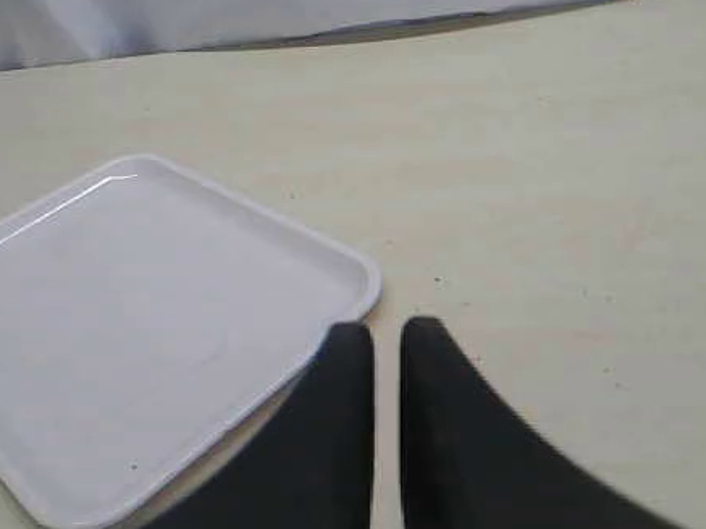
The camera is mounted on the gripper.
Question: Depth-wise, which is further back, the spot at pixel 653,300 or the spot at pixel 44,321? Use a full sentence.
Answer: Depth comparison of the spot at pixel 653,300 and the spot at pixel 44,321: the farther is the spot at pixel 44,321.

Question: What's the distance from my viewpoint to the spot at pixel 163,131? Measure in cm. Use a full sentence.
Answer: The spot at pixel 163,131 has a depth from the camera of 60.9 cm.

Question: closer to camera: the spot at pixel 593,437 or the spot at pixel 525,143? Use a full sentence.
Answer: Comparing how far the spot at pixel 593,437 and the spot at pixel 525,143 are from the camera, the nearer is the spot at pixel 593,437.

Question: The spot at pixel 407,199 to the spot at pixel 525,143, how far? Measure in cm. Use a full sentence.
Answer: The segment joining the spot at pixel 407,199 and the spot at pixel 525,143 has a length of 9.3 cm.

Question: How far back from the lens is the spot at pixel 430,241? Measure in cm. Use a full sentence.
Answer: Judging by eye, the spot at pixel 430,241 is 44.9 cm from the camera.

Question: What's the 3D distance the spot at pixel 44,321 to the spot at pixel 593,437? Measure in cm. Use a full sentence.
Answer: The real-world distance between the spot at pixel 44,321 and the spot at pixel 593,437 is approximately 29.5 cm.

